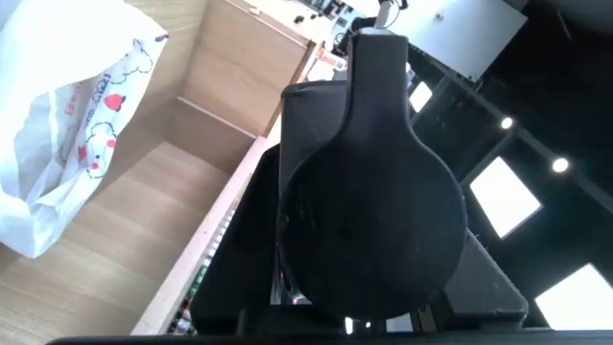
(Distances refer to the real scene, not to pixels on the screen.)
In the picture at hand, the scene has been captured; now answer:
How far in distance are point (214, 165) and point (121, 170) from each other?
9.64 inches

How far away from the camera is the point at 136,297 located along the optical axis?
0.546 m

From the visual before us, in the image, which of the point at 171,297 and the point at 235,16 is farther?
the point at 235,16

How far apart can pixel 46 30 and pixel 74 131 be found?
222 mm

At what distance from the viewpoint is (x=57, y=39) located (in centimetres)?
29.4

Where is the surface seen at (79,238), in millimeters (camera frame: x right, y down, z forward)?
(-423, 124, 577)

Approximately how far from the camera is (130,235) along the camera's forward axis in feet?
2.074

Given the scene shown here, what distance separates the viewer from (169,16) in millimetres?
578

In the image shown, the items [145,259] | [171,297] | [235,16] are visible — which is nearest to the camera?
[171,297]

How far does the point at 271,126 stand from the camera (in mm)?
843

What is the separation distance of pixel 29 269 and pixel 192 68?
1.777 ft

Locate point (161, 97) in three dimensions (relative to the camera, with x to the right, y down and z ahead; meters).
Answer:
(-0.338, -0.172, 0.727)

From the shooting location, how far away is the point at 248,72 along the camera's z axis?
798 millimetres

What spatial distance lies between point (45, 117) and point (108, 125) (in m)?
0.086

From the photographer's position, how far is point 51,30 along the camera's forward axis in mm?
290

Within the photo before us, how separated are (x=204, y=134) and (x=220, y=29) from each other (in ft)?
0.896

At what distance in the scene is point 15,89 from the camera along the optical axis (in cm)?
29.3

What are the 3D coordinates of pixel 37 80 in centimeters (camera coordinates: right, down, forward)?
(-25.6, -8.7, 29.7)

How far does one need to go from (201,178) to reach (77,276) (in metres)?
0.362

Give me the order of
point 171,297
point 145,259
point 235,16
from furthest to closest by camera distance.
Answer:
point 235,16
point 145,259
point 171,297

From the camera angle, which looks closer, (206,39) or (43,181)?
(43,181)

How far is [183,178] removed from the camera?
2.665 ft

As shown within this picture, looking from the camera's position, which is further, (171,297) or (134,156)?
(134,156)
